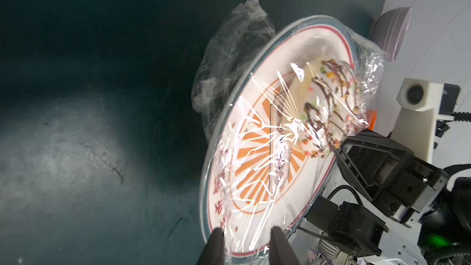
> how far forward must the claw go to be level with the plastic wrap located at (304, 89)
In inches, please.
Roughly 2.9 in.
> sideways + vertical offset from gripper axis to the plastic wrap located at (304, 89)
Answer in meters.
The alignment correction needed for the plastic wrap located at (304, 89) in the gripper's own frame is 0.036 m to the right and 0.041 m up.
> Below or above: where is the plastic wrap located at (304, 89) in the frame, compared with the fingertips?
The plastic wrap located at (304, 89) appears above the fingertips in the frame.
